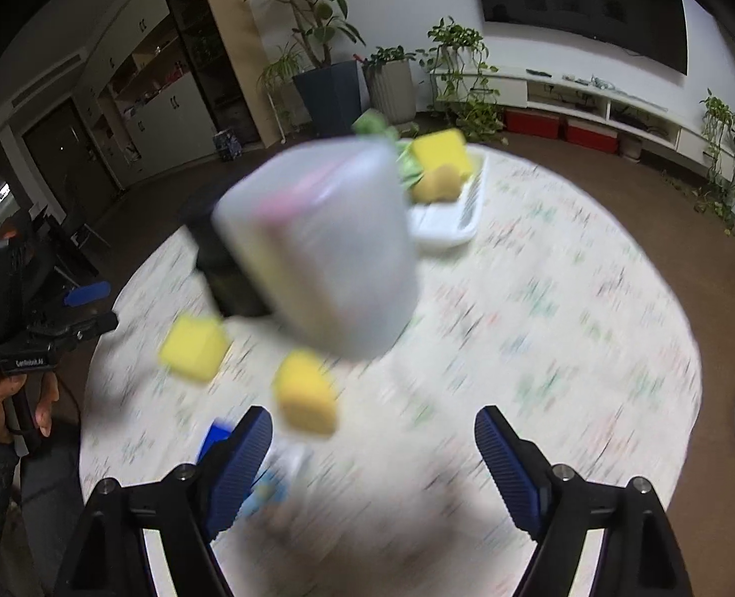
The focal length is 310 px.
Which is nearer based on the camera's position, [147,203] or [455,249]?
[455,249]

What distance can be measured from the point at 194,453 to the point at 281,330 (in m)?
0.126

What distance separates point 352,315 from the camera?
0.180 metres

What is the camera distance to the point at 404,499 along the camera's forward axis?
0.478ft

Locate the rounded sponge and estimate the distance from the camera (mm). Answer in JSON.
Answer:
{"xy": [305, 394], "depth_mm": 165}

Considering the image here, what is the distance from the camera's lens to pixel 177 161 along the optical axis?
8.912 ft

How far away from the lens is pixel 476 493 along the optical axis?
0.454ft

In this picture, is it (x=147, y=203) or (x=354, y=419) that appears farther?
(x=147, y=203)

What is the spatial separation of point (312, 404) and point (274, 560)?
107 mm

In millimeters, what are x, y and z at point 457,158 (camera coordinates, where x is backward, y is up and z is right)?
(-327, 168, 104)

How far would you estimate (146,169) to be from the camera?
297.0cm

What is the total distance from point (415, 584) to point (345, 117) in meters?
2.144

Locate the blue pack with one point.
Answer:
[216,439]

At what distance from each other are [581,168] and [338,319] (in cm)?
164.8

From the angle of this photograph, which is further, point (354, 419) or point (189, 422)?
point (189, 422)

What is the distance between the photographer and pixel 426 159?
0.331 m

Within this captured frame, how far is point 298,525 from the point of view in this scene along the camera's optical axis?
0.144 metres

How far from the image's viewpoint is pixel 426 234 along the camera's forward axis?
9.79 inches

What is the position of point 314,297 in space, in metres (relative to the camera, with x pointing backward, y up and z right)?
(-0.171, 0.001, -0.030)
